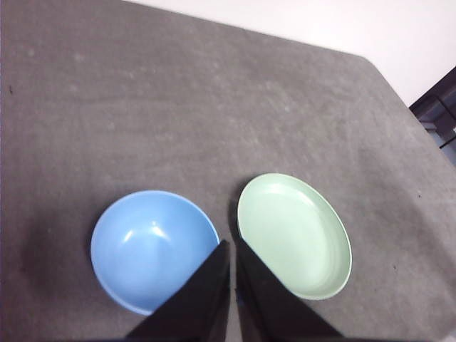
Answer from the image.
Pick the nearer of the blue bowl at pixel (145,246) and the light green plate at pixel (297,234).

It looks like the blue bowl is nearer.

